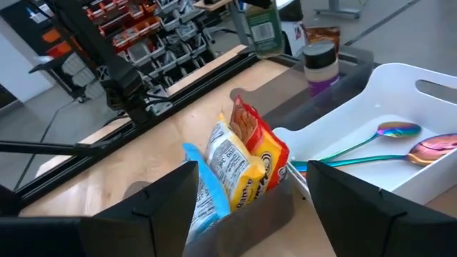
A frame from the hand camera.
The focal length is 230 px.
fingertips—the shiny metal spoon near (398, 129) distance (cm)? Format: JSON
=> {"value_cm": 27.4}
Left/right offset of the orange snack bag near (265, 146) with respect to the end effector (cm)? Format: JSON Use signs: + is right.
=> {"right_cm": 2.6}
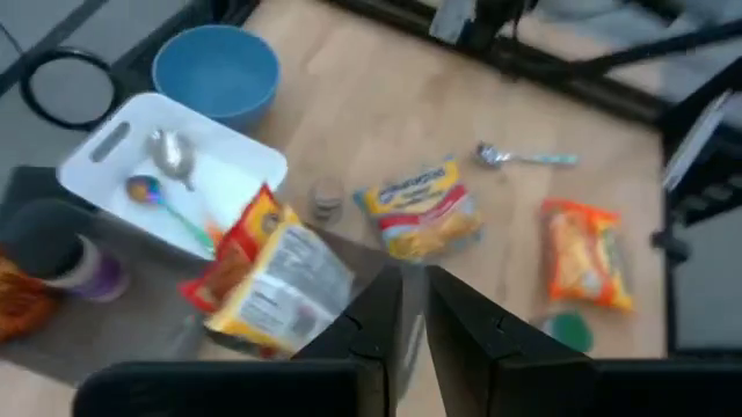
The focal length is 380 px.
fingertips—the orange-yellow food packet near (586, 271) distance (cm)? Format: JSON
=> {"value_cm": 44.0}
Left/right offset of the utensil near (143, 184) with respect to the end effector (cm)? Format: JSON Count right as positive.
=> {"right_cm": -28.3}
